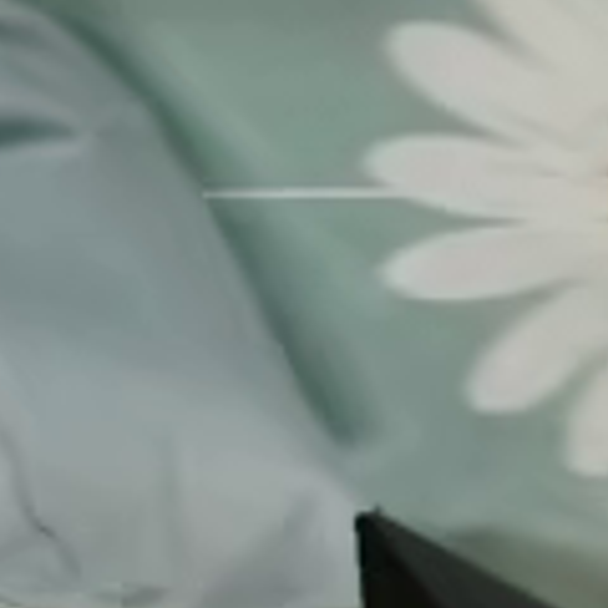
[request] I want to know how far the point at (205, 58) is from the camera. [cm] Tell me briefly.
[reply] The z-distance from the camera to the point at (205, 58) is 20.5 centimeters.
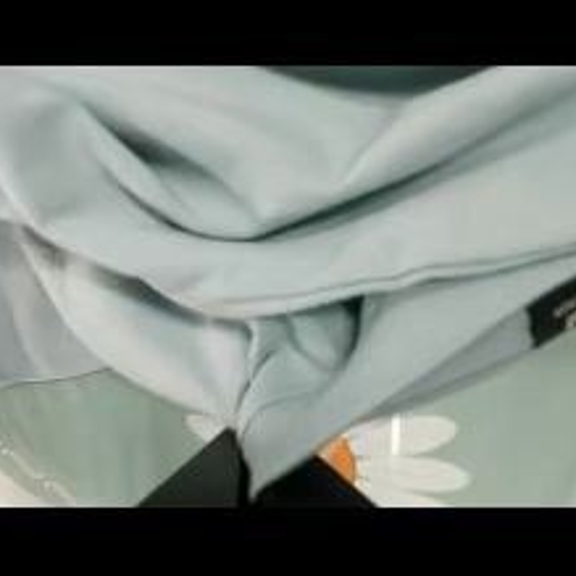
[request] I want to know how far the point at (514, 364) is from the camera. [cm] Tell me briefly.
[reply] The z-distance from the camera to the point at (514, 364) is 18.8 centimeters.
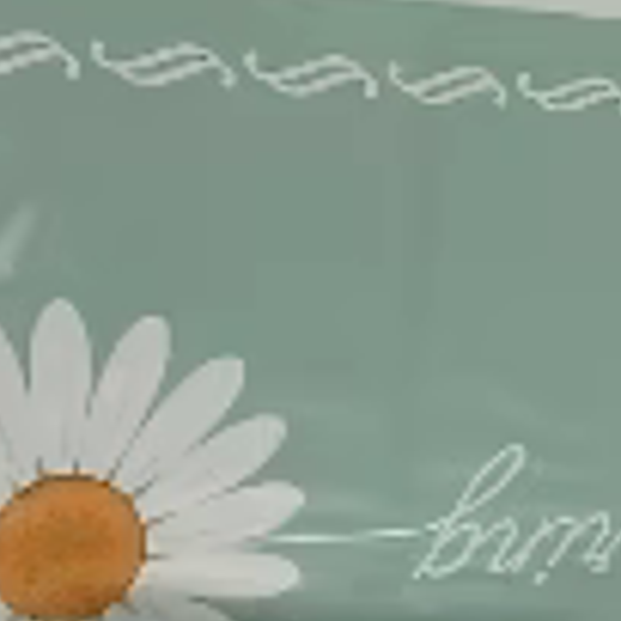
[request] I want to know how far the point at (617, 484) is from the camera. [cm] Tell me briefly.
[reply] The z-distance from the camera to the point at (617, 484) is 39.1 centimeters.
